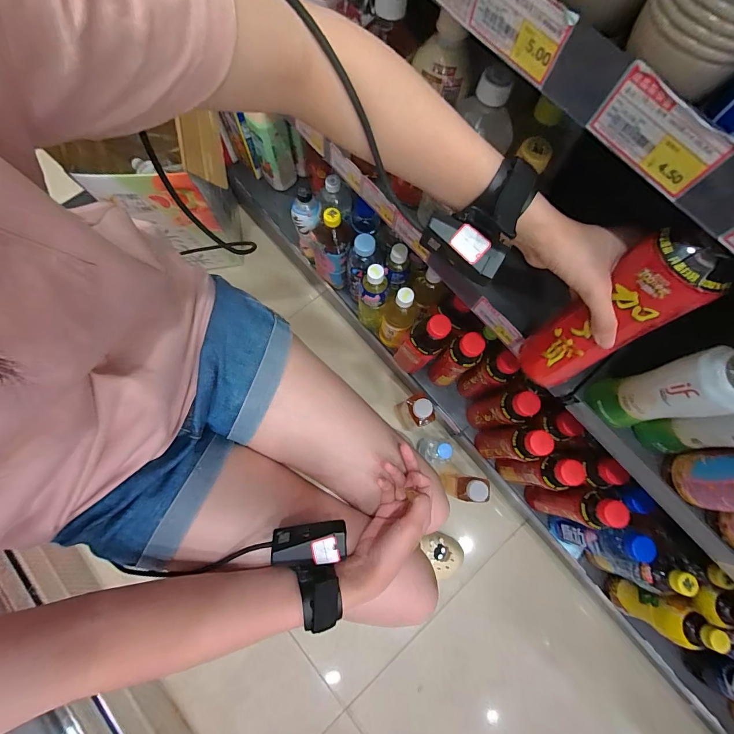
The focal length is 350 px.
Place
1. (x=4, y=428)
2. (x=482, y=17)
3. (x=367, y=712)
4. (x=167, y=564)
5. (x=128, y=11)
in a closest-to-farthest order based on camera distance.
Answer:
(x=128, y=11) < (x=4, y=428) < (x=482, y=17) < (x=167, y=564) < (x=367, y=712)

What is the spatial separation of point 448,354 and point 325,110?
46.6 cm

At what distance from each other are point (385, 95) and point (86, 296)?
8.89 inches

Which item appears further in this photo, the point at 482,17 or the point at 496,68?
the point at 496,68

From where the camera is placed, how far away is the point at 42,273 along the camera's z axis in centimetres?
16.9

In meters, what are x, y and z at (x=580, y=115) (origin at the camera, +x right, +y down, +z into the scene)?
(0.137, -0.162, 0.226)

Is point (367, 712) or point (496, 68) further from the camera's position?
point (367, 712)

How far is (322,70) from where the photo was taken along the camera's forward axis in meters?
0.21

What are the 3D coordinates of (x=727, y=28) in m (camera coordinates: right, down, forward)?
(0.168, -0.157, 0.163)

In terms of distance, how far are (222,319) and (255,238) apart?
77.3 cm

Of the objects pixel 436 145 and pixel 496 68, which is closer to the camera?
pixel 436 145

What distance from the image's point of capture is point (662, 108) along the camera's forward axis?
19.4cm

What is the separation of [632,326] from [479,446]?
0.50m

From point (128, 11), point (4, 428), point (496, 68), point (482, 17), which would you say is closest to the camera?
point (128, 11)

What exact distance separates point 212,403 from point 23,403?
172 mm

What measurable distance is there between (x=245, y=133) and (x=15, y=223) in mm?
803

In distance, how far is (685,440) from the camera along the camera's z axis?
0.38m

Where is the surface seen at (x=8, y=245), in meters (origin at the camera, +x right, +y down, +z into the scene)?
(-0.153, -0.052, 0.150)

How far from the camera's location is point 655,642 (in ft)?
2.15

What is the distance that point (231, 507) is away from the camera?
0.36 m

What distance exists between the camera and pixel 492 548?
86.5 cm

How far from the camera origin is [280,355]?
392mm

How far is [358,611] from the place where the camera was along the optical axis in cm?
37.7
